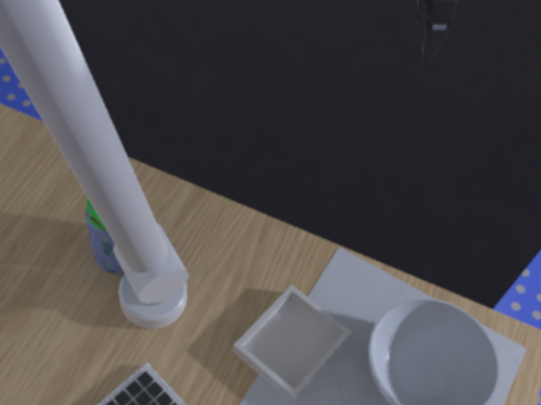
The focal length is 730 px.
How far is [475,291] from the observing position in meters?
1.60

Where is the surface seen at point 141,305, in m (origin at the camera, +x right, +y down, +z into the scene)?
(-0.176, 0.141, 0.992)

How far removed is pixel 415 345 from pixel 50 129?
615 mm

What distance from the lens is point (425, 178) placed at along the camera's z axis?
138.9 centimetres

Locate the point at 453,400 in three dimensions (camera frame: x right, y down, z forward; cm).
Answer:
(24.0, 26.1, 98.7)

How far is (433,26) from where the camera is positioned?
0.80 meters

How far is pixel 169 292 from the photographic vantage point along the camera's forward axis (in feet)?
3.13

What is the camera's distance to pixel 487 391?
957 mm

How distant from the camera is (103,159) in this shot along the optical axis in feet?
2.24

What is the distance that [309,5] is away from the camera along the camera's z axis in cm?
118.2

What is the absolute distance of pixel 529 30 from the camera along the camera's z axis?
1061 millimetres

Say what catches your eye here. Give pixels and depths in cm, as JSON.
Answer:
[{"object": "tray", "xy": [291, 342], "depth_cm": 101.8}, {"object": "bowl", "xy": [433, 360], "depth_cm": 102.3}]

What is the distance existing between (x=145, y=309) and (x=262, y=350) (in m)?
0.17
